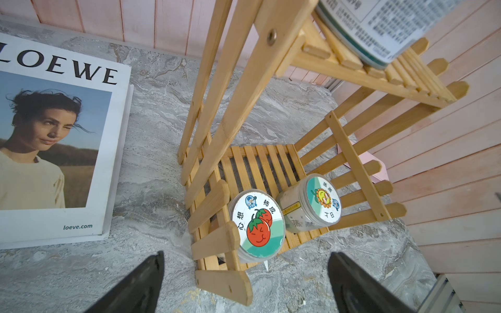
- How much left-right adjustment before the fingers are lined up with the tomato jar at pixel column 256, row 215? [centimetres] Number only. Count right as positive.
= 1.3
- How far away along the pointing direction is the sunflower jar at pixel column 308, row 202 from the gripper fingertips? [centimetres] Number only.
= 15.3
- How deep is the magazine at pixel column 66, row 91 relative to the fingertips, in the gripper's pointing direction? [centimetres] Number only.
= 20.4
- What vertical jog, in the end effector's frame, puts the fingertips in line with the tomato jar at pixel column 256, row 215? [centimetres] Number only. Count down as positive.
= 7.2
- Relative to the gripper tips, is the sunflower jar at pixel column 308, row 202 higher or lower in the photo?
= higher
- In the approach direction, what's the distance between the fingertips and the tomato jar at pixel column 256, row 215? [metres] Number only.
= 0.107
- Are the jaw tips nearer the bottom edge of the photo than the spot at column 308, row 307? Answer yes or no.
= no
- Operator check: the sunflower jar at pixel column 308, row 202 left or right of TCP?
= right
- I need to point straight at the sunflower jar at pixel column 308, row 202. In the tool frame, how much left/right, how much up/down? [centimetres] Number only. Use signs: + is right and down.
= [9.7, 9.1]
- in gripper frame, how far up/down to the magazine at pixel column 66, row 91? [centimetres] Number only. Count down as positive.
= -5.6
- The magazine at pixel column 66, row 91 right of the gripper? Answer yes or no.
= no
